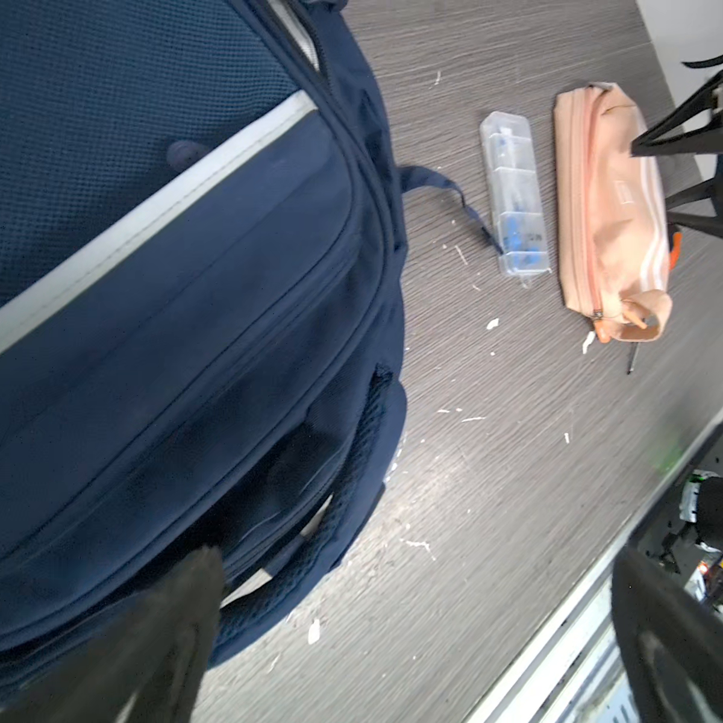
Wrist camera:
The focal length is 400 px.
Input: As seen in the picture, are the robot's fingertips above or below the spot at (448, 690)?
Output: above
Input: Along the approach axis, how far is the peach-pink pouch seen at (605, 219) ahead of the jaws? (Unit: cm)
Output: 32.3 centimeters
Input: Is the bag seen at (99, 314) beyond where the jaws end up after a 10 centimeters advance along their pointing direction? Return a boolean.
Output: false
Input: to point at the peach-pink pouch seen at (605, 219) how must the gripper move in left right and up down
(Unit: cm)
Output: 19.1 centimeters to the right, 2.1 centimeters up
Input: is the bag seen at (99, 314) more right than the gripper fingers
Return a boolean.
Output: false
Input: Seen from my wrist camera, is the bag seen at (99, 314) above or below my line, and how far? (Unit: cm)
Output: 3.4 centimeters up
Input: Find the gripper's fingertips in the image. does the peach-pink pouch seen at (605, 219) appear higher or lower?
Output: higher
